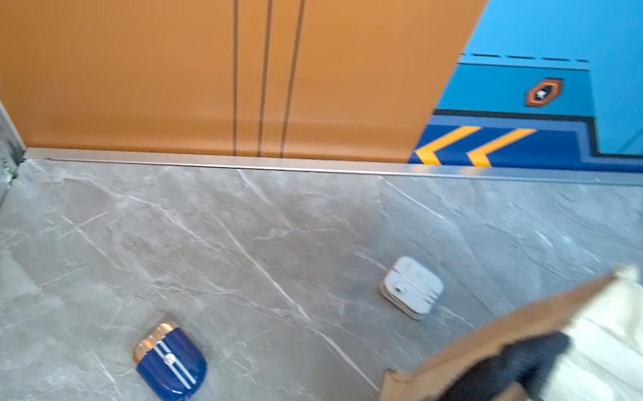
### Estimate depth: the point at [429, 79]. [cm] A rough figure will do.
53 cm.

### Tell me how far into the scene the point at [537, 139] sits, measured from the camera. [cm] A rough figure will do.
64 cm.

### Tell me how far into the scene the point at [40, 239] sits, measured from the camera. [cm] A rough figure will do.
41 cm.

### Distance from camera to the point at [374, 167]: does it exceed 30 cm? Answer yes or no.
Yes.

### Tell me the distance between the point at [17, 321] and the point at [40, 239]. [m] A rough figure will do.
0.10 m.

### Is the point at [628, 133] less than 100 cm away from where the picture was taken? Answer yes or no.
Yes.

